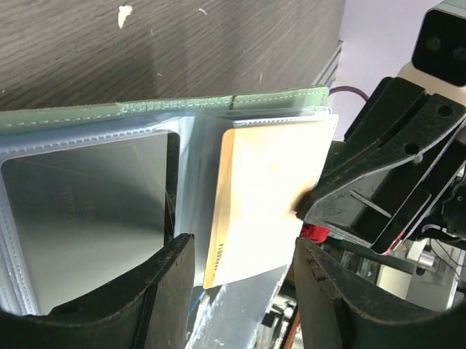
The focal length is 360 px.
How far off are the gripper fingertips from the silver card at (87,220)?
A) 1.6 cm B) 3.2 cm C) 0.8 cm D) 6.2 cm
D)
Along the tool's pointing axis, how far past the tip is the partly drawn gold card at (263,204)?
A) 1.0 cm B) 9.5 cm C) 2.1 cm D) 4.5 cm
C)
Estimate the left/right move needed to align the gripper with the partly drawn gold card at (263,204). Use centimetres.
right: 0.9 cm
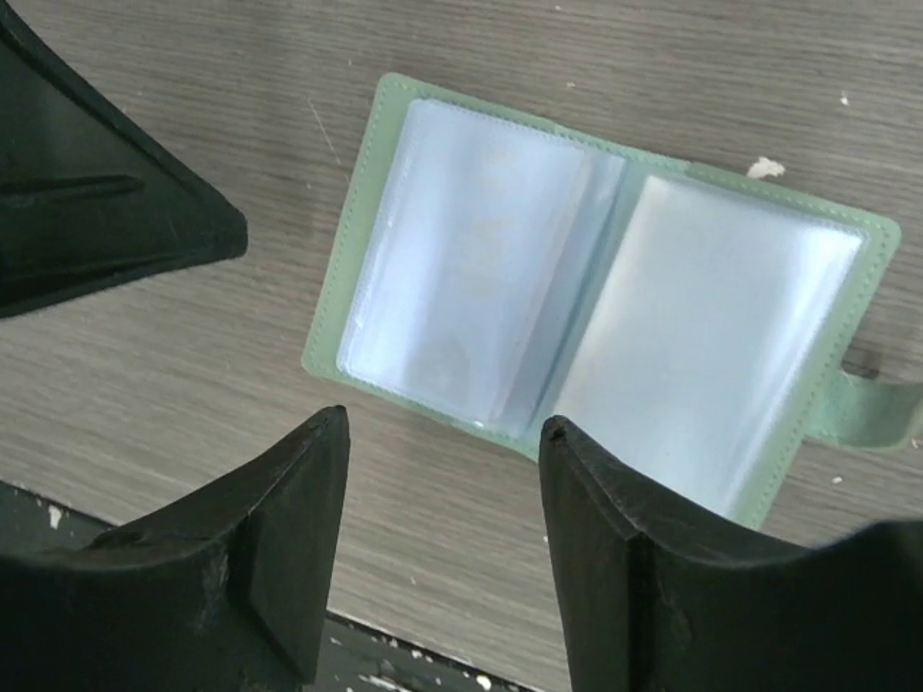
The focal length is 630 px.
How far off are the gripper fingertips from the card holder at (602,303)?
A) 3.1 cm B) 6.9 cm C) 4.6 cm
B)
